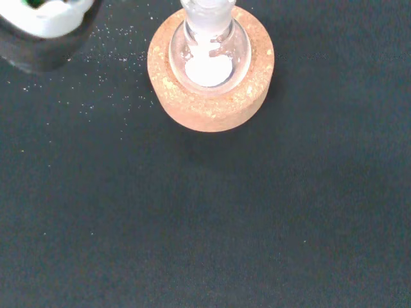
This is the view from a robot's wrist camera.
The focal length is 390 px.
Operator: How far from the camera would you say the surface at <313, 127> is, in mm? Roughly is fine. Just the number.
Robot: 258
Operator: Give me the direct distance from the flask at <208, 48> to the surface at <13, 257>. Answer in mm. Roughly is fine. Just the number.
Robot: 176
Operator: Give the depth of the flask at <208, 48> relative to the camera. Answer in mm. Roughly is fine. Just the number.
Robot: 219
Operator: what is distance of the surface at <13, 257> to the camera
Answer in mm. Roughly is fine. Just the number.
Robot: 248
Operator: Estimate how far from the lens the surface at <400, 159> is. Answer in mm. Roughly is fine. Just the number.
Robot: 251
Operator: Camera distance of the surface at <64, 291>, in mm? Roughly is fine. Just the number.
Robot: 241
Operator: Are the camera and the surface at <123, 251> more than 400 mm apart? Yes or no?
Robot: no
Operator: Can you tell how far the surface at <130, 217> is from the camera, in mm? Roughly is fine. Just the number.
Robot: 250
